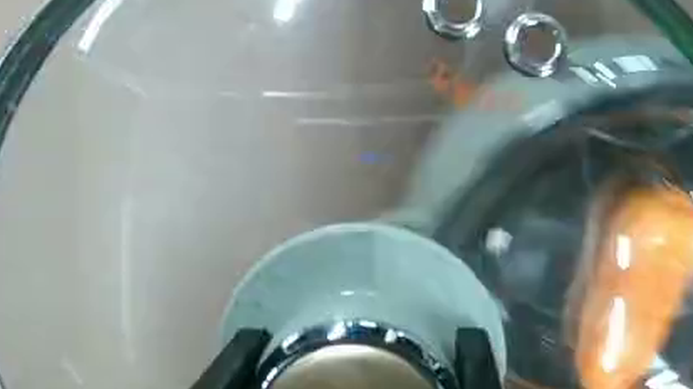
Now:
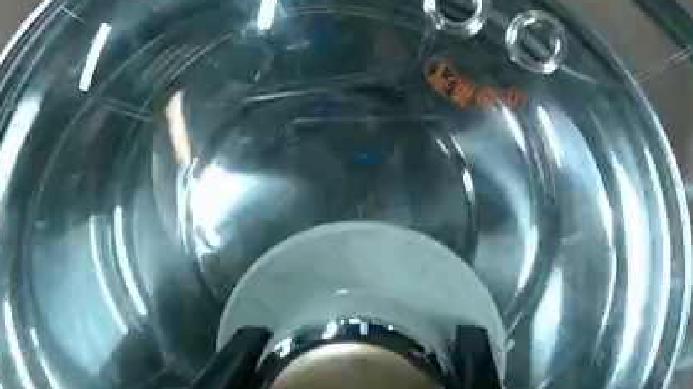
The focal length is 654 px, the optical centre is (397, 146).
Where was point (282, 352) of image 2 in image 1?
moved
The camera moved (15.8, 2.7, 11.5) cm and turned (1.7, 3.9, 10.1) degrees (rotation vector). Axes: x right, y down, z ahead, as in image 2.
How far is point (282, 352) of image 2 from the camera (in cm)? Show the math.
In image 1: it moved, so can't triangulate
Depth by eye ≈ 12.8 cm
